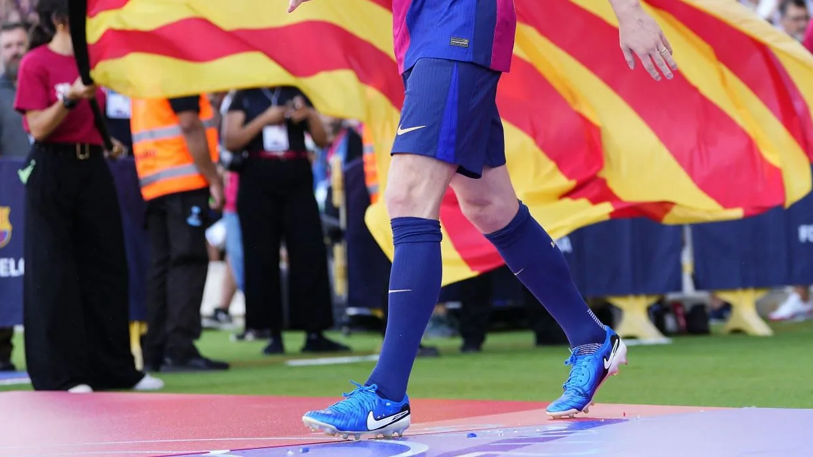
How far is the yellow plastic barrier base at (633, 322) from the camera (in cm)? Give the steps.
Endpoints: (607, 298), (659, 298)
Physical size: about 32.3 cm
Size in pixels = 659 - 607 = 52 px
Focal length: about 1870 px
Depth = focal length * physical size / size in pixels = 1870 * 32.3 / 52 = 1161.6 cm
